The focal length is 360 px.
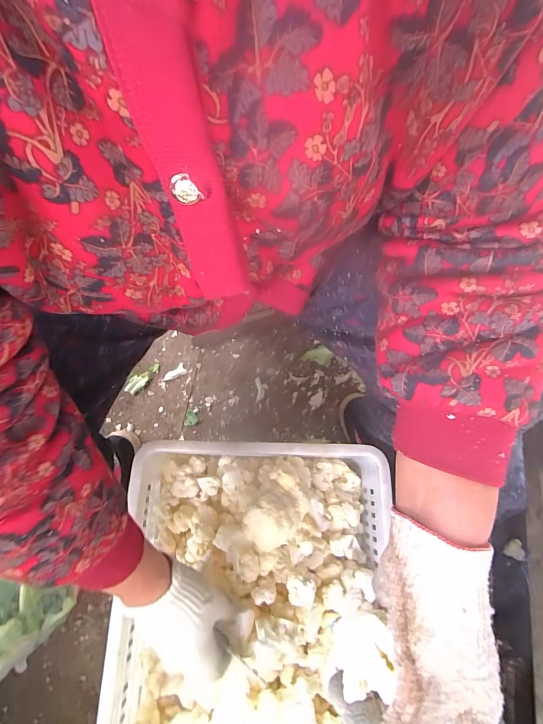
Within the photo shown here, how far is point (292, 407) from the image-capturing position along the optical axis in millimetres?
796

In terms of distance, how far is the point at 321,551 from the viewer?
0.52m

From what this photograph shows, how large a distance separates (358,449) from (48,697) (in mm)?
710

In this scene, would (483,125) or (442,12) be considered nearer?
(442,12)

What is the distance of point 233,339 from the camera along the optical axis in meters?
0.84

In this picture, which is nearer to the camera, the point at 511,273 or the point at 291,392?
the point at 511,273

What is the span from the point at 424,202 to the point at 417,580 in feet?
0.77

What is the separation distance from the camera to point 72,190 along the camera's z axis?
0.16 m

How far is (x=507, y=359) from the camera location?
0.759 feet

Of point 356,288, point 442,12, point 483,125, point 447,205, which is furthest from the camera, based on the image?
point 356,288

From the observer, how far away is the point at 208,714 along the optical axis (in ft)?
1.59

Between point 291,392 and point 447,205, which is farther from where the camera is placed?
point 291,392

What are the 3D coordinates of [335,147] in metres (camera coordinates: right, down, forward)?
(0.030, -0.100, 0.169)

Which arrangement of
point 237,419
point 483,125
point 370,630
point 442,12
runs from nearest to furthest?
point 442,12
point 483,125
point 370,630
point 237,419

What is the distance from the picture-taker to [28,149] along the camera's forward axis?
144 mm

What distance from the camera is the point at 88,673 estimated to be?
0.65 meters

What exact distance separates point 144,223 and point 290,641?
19.01 inches

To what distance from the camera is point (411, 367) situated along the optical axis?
0.26 m

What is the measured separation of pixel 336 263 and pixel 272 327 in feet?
1.59

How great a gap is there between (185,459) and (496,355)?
18.61 inches

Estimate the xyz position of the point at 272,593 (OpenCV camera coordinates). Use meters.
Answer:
(0.002, 0.295, 0.464)

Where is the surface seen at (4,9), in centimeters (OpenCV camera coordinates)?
(-8.9, -11.8, 12.1)
